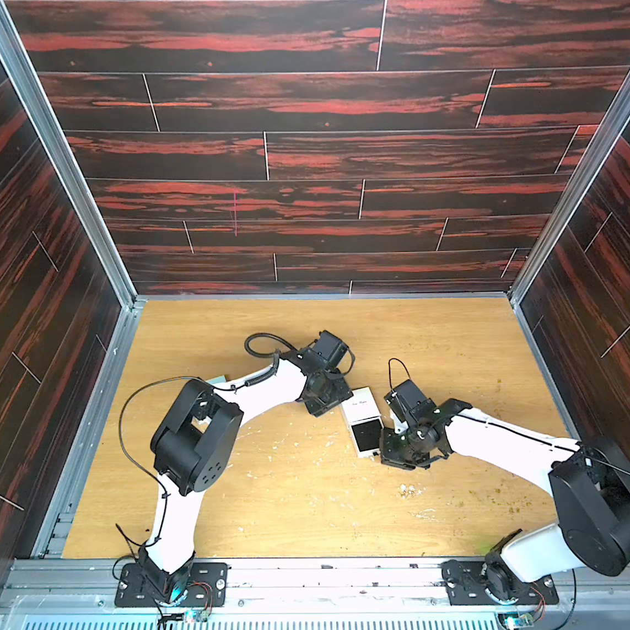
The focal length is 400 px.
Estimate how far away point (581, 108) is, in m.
0.83
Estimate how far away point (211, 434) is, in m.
0.52
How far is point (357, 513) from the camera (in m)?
0.84
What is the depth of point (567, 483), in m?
0.44
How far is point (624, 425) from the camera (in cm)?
83.6
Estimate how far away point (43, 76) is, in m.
0.80
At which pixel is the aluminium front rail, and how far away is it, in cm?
(343, 595), 74.9 cm
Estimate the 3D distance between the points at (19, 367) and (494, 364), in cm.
110.3
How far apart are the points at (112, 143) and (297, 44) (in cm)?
44.9
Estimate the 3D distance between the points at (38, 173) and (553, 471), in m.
1.06
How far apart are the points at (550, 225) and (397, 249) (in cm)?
38.6
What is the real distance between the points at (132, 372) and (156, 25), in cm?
75.9
